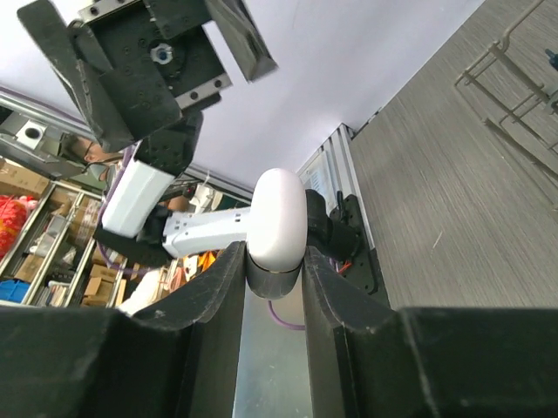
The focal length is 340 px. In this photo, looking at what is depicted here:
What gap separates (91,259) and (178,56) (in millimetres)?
3658

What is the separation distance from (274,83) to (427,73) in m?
0.29

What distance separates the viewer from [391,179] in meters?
0.56

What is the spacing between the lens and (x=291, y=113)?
0.75 meters

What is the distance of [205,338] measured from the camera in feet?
0.20

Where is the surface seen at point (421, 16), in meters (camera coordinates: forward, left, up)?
(0.601, -0.251, 0.342)

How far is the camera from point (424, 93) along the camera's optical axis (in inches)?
22.14

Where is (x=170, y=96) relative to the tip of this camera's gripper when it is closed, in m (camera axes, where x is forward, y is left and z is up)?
(0.093, 0.076, 0.098)

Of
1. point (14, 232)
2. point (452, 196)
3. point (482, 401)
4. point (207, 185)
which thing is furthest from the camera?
point (14, 232)

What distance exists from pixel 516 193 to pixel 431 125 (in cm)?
18.9

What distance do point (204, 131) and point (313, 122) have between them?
0.813 feet

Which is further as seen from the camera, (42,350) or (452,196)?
(452,196)

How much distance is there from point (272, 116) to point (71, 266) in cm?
331.2

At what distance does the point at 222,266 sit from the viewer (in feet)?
0.35

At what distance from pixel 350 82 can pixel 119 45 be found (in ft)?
1.77

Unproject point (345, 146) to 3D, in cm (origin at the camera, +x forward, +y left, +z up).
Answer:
(71.6, -13.7, 13.0)

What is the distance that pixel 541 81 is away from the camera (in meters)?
0.39

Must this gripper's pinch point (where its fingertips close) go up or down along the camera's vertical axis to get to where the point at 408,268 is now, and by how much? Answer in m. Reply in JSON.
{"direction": "down", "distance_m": 0.064}

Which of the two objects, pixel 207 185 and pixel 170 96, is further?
pixel 207 185

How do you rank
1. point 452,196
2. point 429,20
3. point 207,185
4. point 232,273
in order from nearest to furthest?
point 232,273 < point 452,196 < point 429,20 < point 207,185

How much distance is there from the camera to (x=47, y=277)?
313.2 centimetres

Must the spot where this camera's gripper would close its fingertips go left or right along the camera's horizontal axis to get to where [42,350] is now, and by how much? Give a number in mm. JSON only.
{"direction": "left", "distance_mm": 19}

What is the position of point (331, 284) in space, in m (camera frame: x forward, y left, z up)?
(0.093, -0.014, -0.021)

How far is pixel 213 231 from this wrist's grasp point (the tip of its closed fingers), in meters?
0.38

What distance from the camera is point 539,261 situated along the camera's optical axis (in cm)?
33.0

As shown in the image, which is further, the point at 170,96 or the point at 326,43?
the point at 326,43

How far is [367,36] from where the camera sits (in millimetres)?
624
